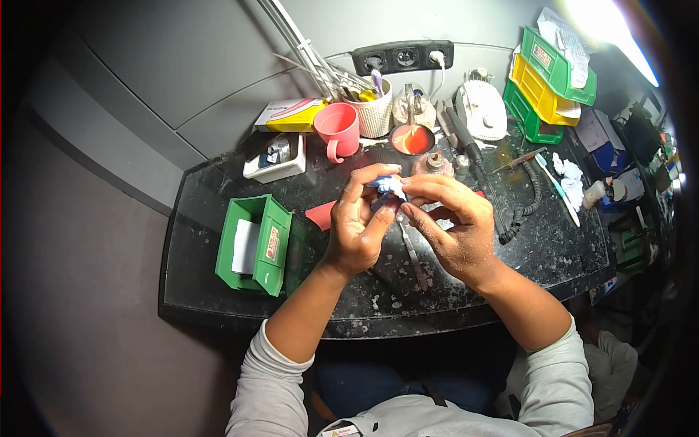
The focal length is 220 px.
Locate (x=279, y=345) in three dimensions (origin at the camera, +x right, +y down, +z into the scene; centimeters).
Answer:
(-9.9, 17.3, 29.4)

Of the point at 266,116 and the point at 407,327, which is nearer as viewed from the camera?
the point at 407,327

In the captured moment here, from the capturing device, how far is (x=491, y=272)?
0.213 m

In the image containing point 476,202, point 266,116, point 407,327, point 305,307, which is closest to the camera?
point 476,202

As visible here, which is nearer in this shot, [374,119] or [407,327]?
[407,327]

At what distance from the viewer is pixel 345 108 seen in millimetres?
398

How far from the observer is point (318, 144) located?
1.625ft

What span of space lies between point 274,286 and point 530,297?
0.409m

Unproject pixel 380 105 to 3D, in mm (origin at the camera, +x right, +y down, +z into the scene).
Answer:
(64, -232, 367)

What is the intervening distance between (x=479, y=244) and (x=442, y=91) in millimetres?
441

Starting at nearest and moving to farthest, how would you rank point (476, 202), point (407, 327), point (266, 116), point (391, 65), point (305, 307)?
point (476, 202) < point (305, 307) < point (407, 327) < point (391, 65) < point (266, 116)

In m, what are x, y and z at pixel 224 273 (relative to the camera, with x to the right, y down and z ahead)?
(-0.221, 0.078, 0.361)

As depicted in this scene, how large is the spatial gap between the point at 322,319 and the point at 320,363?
1.097 ft

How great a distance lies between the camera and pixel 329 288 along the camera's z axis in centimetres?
28.5

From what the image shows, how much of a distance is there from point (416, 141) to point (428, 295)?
24.6cm

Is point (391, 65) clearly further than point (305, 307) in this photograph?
Yes

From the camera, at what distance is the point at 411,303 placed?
0.337m

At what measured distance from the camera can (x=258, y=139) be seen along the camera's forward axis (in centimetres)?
44.3

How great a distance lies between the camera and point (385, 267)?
366 mm

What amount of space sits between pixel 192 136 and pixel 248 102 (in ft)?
0.763

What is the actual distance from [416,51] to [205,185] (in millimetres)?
639

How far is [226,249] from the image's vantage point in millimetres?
371

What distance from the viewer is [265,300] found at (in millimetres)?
393
